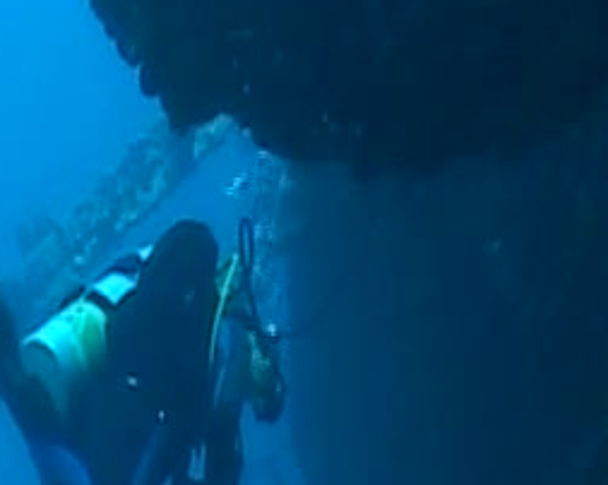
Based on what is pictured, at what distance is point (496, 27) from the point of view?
5920 millimetres

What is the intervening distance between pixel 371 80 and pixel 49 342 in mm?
1722

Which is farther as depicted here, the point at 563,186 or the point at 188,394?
the point at 563,186

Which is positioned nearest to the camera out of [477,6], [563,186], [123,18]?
[477,6]

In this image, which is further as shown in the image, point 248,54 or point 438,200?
point 438,200

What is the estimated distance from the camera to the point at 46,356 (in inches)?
263

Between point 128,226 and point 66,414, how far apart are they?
10.8m

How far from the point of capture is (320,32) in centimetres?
616

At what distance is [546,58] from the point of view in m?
6.09

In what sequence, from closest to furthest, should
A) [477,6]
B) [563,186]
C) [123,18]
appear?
[477,6] → [123,18] → [563,186]

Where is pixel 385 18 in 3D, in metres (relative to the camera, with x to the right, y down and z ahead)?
(0.29, -0.80, 5.98)

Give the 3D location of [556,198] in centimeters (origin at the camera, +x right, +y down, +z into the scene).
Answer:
(137, -24, 914)

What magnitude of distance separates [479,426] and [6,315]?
4590 mm

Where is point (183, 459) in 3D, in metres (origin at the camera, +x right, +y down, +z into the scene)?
(-0.50, 0.90, 6.76)

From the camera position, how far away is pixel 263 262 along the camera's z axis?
54.5 ft

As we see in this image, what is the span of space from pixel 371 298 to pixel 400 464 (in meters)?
1.26

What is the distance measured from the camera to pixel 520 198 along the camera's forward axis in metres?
9.57

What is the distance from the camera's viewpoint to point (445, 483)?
419 inches

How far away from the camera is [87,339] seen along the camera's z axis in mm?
6872

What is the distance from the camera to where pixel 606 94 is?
7.54 meters

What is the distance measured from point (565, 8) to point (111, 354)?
2.35 metres

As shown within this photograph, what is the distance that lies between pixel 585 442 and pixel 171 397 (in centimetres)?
302

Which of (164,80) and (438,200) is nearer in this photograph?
(164,80)
